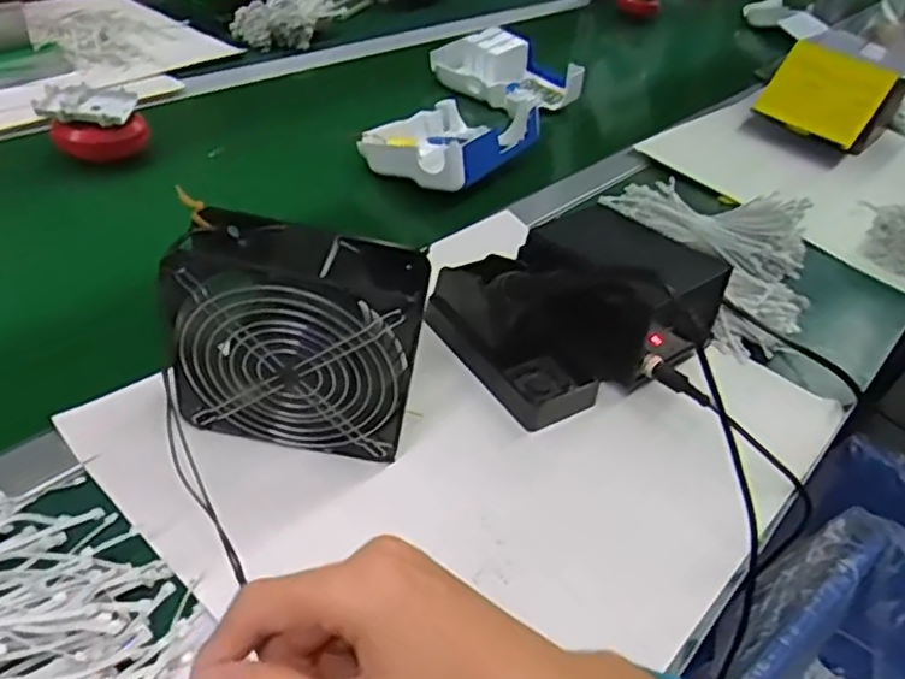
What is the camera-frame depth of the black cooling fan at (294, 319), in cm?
47.9
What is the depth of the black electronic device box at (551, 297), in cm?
62.6
